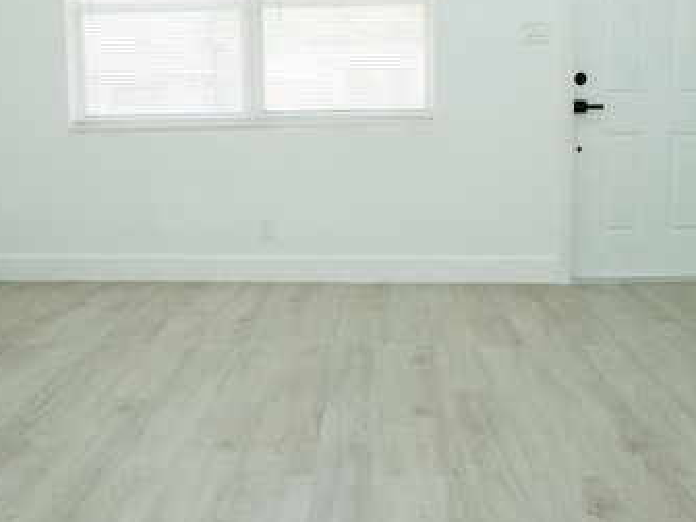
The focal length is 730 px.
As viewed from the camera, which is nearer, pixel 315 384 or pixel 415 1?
pixel 315 384

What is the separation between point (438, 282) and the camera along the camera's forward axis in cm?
418

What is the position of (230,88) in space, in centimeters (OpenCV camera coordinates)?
(-67, -100, 418)

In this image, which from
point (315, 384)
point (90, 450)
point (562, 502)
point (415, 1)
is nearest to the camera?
point (562, 502)

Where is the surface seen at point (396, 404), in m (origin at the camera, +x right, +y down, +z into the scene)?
(0.17, 0.48, 2.52)

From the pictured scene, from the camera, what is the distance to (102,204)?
14.1 ft

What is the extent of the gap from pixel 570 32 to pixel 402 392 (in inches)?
93.7

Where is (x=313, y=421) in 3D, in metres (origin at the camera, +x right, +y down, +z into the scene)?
(-0.11, 0.51, 2.41)

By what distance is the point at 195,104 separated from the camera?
421 centimetres

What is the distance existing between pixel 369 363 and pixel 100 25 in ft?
8.53

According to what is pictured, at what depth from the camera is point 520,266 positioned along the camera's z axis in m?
4.15

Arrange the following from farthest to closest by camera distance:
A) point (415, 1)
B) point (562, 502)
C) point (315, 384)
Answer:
point (415, 1) → point (315, 384) → point (562, 502)

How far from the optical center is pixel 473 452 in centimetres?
218

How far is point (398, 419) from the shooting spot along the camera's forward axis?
95.0 inches

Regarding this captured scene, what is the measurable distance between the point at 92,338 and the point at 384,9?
90.6 inches

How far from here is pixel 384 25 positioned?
404cm

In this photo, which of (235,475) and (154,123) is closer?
(235,475)

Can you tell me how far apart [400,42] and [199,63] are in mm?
1157

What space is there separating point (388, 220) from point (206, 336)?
135cm

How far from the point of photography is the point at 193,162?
4221 millimetres

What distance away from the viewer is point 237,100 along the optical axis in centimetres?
419

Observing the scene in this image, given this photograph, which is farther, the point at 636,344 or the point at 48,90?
the point at 48,90

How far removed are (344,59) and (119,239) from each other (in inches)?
65.8
